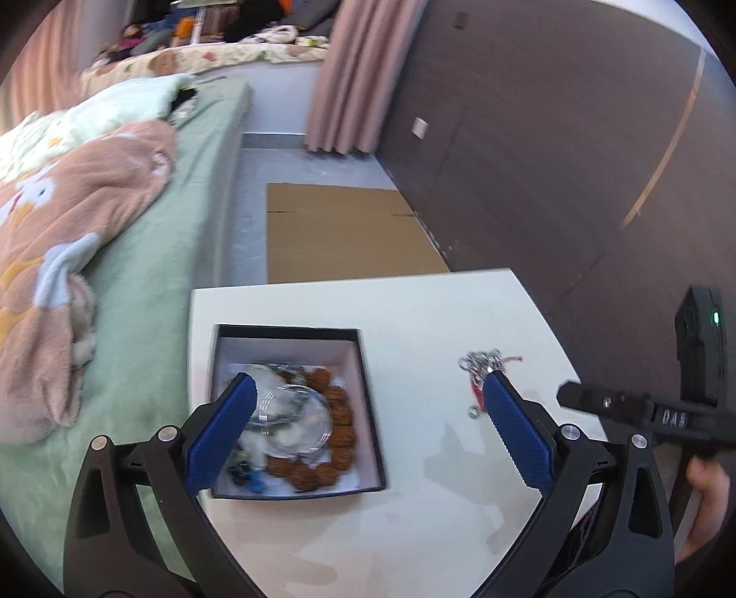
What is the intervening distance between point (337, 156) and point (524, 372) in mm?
1642

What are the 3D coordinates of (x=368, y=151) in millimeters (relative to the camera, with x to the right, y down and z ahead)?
(2, -884, 1582)

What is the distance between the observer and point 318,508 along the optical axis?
163 mm

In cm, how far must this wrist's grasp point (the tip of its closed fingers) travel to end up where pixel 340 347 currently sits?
8.8

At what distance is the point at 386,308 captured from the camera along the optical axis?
30.6 centimetres

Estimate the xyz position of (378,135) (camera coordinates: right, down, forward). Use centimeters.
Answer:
(6.1, -98.1, 153.4)

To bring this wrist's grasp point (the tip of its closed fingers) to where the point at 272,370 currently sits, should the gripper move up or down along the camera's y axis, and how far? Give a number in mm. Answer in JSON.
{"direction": "down", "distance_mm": 22}

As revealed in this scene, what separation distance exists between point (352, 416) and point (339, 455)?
33 mm

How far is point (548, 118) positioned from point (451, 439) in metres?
0.880

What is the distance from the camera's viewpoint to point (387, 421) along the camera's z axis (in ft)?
0.741

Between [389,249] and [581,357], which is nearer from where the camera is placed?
[581,357]

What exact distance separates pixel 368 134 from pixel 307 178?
19.94 inches

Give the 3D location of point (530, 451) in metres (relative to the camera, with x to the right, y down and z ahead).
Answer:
(0.049, 0.047, 0.066)

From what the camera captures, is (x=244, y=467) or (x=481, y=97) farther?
(x=481, y=97)

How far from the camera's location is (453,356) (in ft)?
0.945

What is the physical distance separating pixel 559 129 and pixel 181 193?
3.031 feet

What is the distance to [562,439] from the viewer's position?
60 millimetres

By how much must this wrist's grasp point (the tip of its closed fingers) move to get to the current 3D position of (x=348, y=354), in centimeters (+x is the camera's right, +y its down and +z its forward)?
(-1.5, 1.1, 8.7)

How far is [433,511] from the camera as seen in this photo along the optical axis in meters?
0.178

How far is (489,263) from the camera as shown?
91.4cm

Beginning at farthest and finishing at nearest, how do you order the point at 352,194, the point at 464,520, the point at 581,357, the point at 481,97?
the point at 352,194 > the point at 481,97 > the point at 581,357 > the point at 464,520

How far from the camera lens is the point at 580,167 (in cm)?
53.9

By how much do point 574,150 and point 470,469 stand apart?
0.797 m

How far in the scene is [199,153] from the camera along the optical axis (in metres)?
0.445

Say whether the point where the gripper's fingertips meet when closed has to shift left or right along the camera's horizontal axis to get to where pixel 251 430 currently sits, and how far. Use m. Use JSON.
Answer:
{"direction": "left", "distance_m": 0.078}

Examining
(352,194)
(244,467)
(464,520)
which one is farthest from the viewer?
(352,194)
